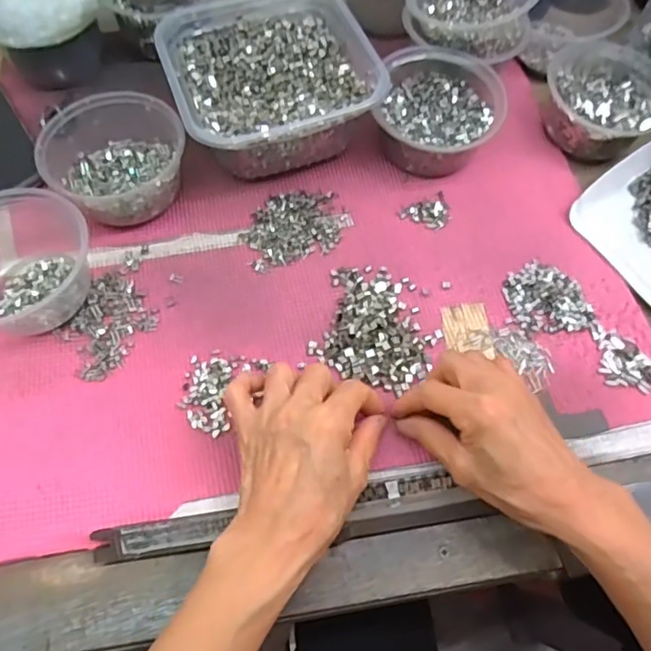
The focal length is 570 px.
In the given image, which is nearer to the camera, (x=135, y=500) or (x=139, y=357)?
(x=135, y=500)

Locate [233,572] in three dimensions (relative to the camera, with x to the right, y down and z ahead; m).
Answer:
(-0.048, 0.128, 0.295)

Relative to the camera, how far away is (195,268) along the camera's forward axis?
46.7 cm

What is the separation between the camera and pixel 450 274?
46.7cm

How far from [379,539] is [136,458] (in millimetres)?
175

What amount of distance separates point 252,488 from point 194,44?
394mm

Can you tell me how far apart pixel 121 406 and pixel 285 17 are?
0.381m

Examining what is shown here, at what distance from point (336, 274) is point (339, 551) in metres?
0.209

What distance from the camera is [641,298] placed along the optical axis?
457 millimetres

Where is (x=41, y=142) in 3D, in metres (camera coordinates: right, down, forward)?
(-0.227, -0.146, 0.454)

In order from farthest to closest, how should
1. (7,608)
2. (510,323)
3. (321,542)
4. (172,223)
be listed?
(172,223), (510,323), (7,608), (321,542)

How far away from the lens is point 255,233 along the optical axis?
0.480 metres

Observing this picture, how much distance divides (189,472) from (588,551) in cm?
25.1

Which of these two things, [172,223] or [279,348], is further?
[172,223]

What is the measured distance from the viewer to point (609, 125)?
1.634 ft

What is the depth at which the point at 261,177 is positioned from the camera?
508 millimetres

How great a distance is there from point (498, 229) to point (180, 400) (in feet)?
0.982

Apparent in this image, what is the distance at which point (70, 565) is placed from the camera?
0.370 meters

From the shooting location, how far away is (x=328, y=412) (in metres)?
0.333

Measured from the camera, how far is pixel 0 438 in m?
0.395

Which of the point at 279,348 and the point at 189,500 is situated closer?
the point at 189,500

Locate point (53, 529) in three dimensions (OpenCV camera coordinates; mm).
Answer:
(-176, 131, 367)

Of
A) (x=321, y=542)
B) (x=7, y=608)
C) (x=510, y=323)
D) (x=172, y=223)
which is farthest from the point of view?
(x=172, y=223)
